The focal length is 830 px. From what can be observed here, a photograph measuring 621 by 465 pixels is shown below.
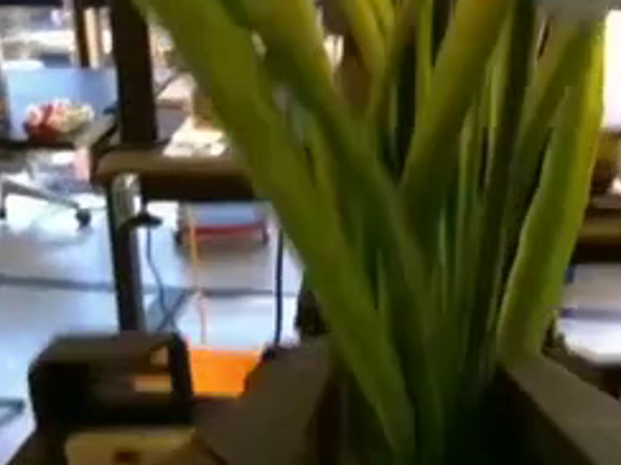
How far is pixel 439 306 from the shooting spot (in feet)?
0.323

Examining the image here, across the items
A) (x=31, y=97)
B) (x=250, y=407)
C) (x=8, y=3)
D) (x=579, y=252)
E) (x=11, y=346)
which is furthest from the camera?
(x=8, y=3)

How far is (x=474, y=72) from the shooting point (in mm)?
94

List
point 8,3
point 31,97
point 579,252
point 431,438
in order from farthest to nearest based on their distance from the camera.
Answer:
point 8,3
point 31,97
point 579,252
point 431,438

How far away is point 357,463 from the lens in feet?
0.334

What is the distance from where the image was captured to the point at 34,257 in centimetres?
322.9

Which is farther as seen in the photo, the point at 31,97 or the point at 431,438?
the point at 31,97

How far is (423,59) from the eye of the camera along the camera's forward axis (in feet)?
0.320

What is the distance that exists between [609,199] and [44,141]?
4.428 ft

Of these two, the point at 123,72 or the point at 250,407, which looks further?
the point at 123,72

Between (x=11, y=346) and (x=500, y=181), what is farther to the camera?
(x=11, y=346)

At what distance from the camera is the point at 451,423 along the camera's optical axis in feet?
0.331

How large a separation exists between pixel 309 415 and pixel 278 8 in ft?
0.132

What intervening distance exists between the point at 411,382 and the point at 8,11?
12.540 feet

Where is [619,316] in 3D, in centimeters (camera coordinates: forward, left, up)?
(256.6, -97.7, -26.5)

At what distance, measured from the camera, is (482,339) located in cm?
10.1

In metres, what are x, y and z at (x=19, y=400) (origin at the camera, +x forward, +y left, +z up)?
(2.339, 0.814, -0.470)

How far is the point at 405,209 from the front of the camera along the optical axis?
0.097m

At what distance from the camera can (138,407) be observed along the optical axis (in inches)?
7.96

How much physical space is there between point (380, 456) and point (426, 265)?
0.95 inches

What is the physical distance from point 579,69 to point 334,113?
3.0cm

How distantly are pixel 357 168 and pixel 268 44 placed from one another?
0.017m

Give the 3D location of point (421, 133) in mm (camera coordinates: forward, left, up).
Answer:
(97, -13, 12)
